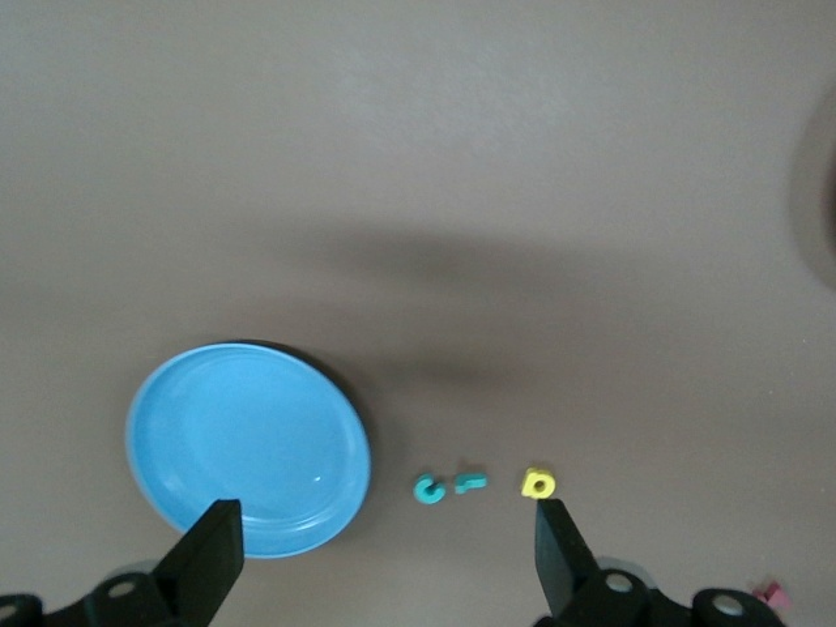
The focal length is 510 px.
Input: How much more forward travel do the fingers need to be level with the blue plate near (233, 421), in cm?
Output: ~25.6 centimeters
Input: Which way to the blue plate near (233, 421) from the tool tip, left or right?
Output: Left
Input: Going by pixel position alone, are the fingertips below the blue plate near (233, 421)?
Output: Yes
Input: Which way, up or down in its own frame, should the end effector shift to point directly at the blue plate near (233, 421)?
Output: Down
